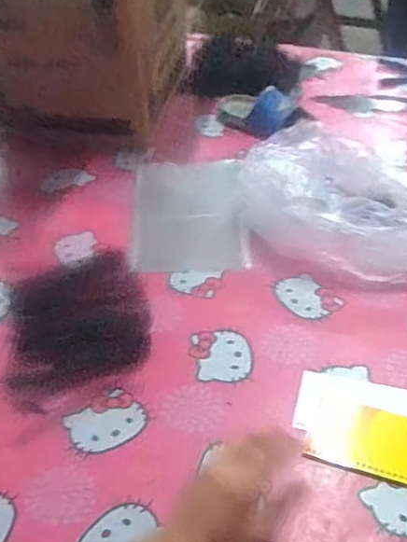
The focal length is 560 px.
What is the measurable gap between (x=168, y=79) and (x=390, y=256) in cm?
57.2

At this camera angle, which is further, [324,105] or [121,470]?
[324,105]

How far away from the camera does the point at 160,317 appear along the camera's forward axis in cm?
70.4

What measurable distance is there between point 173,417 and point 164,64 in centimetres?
69.0

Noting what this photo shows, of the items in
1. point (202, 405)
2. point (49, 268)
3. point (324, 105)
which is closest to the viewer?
point (202, 405)

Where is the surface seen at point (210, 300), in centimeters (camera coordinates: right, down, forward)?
(1.0, 4.2, 73.3)

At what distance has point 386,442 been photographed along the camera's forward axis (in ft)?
1.83

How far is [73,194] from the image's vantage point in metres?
0.92

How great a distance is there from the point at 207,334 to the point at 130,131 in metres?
0.47

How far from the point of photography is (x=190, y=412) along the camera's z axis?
23.59 inches

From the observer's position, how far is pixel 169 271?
773 millimetres

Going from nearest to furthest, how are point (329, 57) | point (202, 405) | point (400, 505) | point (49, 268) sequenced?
1. point (400, 505)
2. point (202, 405)
3. point (49, 268)
4. point (329, 57)

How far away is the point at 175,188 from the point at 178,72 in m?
0.32

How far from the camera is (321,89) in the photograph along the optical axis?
114.5cm

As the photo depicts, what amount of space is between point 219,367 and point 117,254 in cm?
24.6

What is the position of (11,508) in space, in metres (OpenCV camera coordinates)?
(-0.187, 0.232, 0.522)

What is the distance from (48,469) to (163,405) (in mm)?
138

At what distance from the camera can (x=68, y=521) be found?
51.1 cm

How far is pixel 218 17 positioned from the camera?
8.387ft

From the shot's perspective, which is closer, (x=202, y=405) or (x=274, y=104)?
(x=202, y=405)

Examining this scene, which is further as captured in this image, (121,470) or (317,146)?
(317,146)

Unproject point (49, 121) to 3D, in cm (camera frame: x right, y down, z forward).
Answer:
(-25.3, -23.9, 99.0)

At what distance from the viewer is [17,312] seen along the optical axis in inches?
28.24
